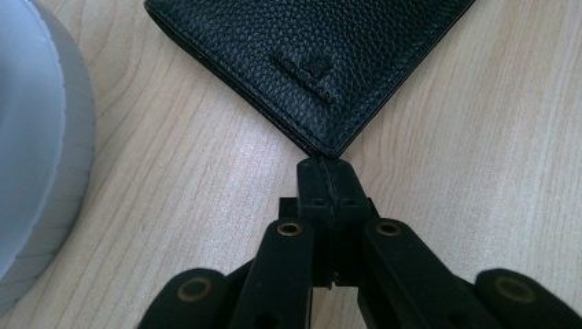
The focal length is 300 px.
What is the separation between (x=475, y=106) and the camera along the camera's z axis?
0.119 metres

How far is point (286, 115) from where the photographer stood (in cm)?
10.7

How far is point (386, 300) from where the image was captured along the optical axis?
6.8 centimetres

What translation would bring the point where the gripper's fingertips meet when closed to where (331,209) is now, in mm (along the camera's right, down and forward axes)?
(1, 4, -36)

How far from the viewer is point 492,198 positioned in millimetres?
112

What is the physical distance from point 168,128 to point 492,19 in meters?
0.143

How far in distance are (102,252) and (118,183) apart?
0.086 feet

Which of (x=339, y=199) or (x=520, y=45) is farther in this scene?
(x=520, y=45)

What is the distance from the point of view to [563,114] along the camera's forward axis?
0.118 meters

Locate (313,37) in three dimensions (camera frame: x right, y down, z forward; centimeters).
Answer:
(0.8, -4.8, 11.2)

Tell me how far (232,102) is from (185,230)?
0.174 feet

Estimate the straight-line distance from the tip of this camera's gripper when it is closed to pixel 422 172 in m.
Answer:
0.041

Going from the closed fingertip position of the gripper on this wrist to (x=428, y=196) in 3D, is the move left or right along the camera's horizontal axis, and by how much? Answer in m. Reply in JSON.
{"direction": "right", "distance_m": 0.042}

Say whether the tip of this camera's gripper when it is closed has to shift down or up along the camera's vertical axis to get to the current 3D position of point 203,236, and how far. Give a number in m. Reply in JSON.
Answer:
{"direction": "down", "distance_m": 0.019}

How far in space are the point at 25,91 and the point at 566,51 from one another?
211 millimetres

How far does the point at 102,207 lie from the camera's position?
0.112 m

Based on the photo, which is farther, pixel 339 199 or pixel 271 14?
pixel 271 14

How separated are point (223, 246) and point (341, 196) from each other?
5.3 centimetres

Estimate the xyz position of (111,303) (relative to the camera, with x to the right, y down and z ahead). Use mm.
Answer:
(-64, 50, 105)

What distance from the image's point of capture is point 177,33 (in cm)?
11.2

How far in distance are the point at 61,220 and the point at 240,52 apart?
0.089 m

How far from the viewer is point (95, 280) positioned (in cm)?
10.7

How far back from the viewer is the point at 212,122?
11.8 cm

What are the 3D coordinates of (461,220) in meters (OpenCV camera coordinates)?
(0.063, 0.021, 0.110)

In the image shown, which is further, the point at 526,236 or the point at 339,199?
the point at 526,236
